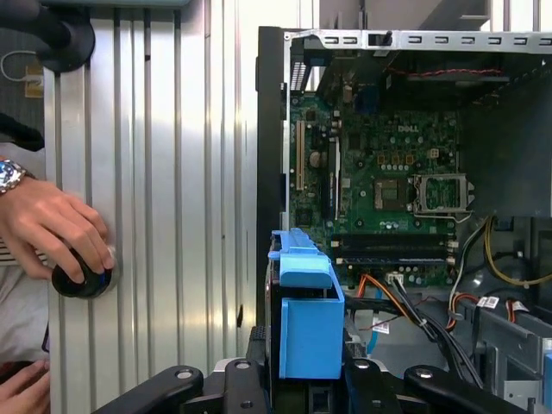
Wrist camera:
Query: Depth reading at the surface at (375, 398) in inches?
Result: 4
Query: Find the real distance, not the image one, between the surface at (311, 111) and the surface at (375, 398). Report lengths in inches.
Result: 15
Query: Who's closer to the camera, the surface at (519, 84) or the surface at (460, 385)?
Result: surface at (460, 385)
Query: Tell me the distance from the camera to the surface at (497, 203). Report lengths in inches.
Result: 15
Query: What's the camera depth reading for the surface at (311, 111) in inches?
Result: 17
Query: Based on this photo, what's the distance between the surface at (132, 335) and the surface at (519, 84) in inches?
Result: 21
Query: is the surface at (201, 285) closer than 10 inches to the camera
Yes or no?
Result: no
